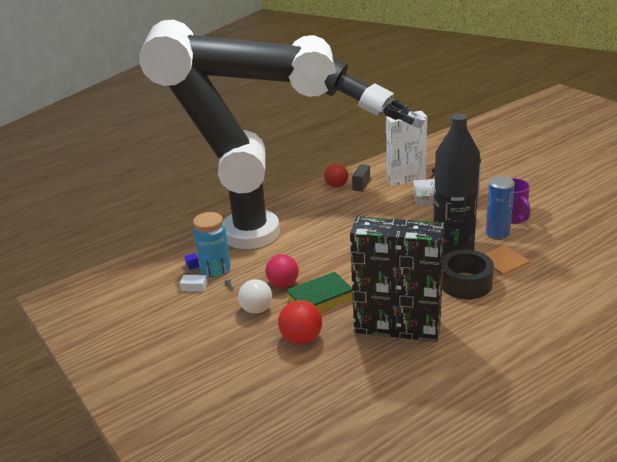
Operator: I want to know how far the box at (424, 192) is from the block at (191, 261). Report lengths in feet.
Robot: approximately 1.9 feet
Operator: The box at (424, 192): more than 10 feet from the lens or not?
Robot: no
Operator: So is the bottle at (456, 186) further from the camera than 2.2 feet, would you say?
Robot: yes
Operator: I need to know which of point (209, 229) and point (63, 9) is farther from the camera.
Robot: point (63, 9)
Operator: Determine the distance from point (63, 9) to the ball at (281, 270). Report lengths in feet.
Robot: approximately 11.1 feet
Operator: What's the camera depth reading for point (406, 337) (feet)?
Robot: approximately 4.5 feet
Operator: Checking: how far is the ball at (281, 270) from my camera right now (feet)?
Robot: approximately 4.9 feet
